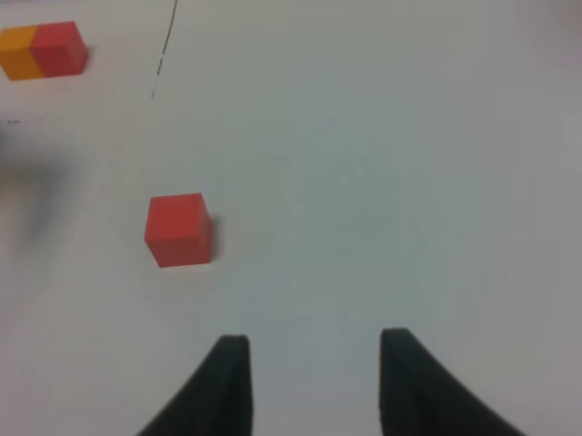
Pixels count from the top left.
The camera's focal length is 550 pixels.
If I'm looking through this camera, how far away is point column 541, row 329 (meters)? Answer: Approximately 0.352 meters.
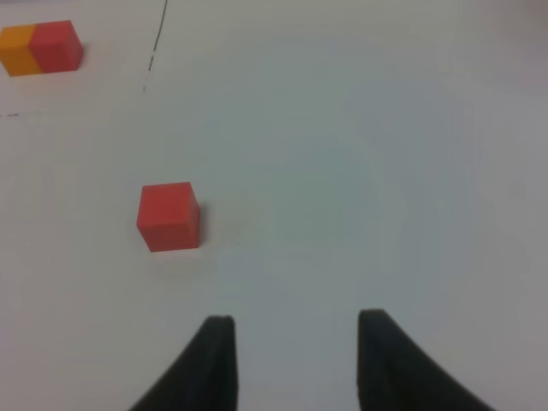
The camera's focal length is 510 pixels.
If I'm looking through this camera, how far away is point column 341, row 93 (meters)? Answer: Approximately 0.508 meters.
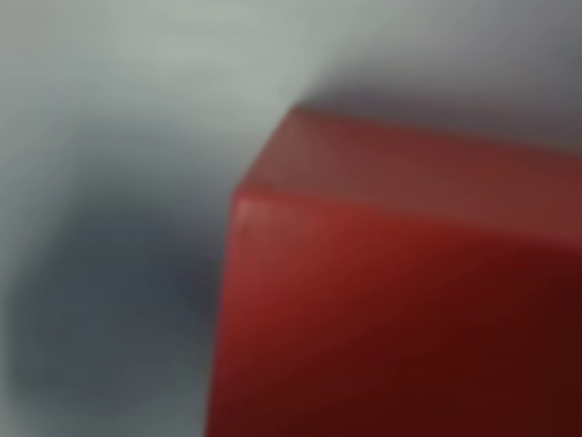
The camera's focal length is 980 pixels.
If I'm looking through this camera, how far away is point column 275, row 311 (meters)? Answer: Approximately 0.102 meters.
